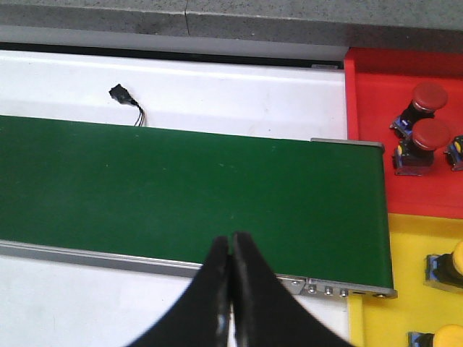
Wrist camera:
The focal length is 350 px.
How deep is the yellow tray @ (381, 323) relative to the fingertips, in the gripper's pointing direction? Round it.

7 in

Left or right of the claw is the yellow tray @ (381, 323)?

right

which way in the cam pic up or down so the jaws face the yellow tray @ (381, 323)

down

